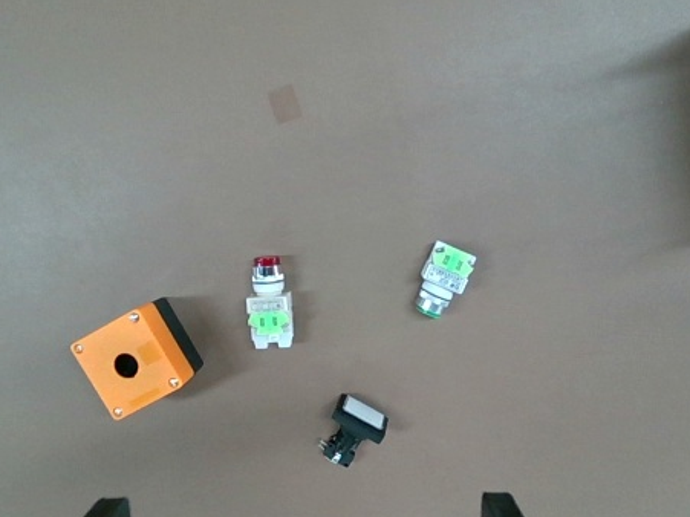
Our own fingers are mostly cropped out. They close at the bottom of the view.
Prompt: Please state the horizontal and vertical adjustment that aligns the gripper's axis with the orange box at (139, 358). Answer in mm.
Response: Move 166mm left and 30mm down.

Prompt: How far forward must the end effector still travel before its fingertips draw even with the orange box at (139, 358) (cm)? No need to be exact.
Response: Approx. 34cm.

